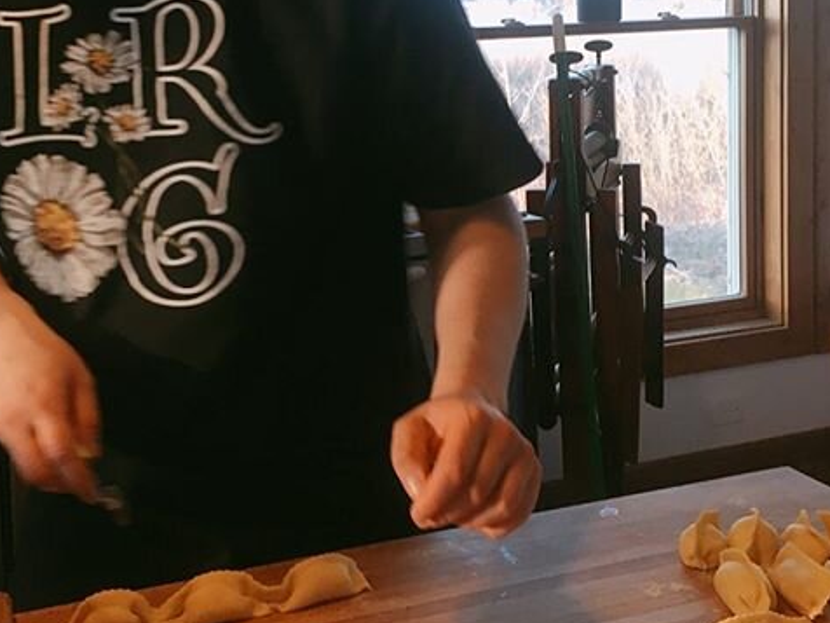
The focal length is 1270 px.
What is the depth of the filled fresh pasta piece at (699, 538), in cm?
93.1
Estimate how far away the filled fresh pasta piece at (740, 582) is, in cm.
86.9
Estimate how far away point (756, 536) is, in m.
0.93
